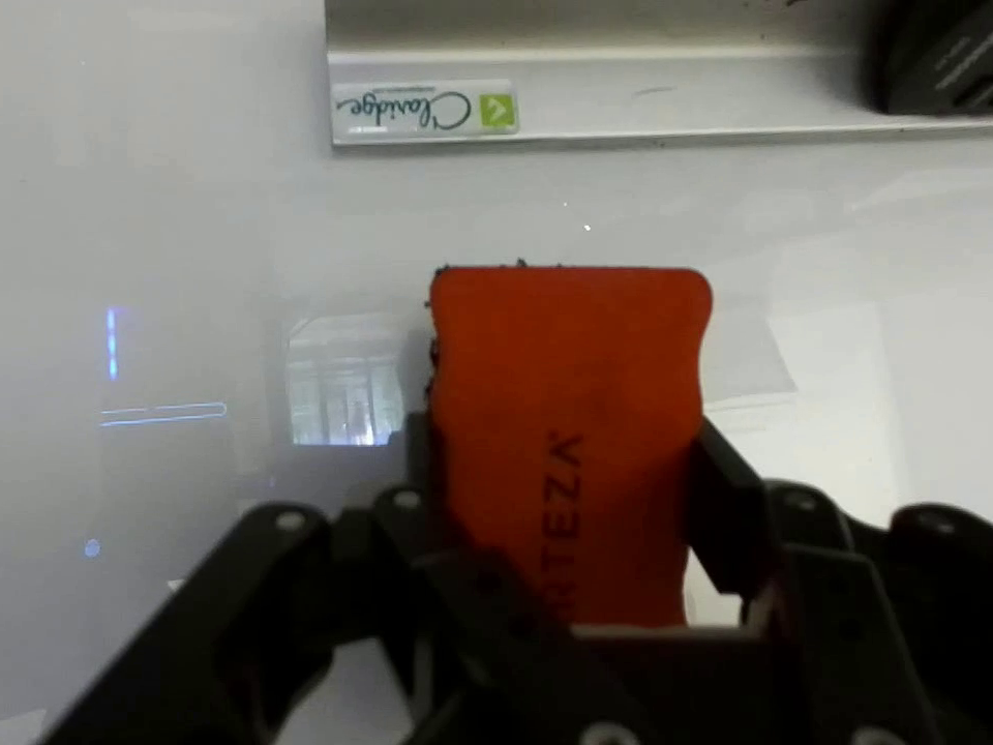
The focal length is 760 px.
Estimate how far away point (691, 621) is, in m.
0.21
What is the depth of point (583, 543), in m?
0.15
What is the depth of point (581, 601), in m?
0.15
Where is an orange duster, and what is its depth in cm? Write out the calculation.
Position in the image: (564, 351)
Opposite edges: (433, 440), (693, 449)
Span in the image = sqrt((693 - 433)**2 + (449 - 440)**2) = 260 px
Real span ~ 5.2 cm
Depth = focal length * real span / span in the image = 760 * 5.2 / 260 = 15.2 cm
